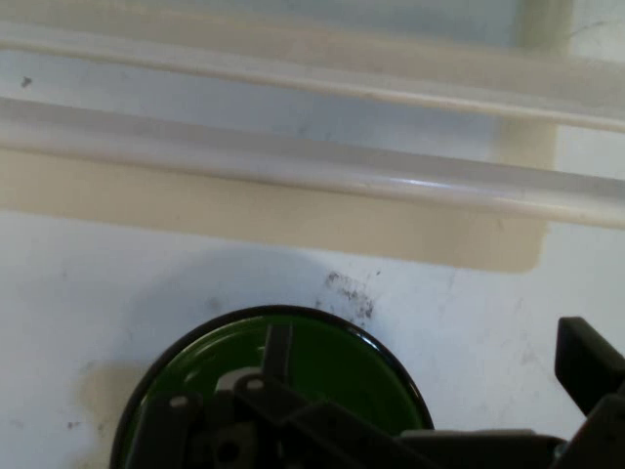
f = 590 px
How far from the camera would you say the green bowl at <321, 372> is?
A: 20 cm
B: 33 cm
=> B
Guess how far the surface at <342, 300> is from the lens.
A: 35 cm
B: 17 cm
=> A
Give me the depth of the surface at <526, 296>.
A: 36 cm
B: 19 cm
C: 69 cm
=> A
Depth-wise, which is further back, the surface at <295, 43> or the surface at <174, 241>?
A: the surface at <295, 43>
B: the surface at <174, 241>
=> B
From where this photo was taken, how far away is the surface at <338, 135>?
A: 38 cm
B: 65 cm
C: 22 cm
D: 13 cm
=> A
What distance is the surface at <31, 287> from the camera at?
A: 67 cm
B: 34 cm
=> B
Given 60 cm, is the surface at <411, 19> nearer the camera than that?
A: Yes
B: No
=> A
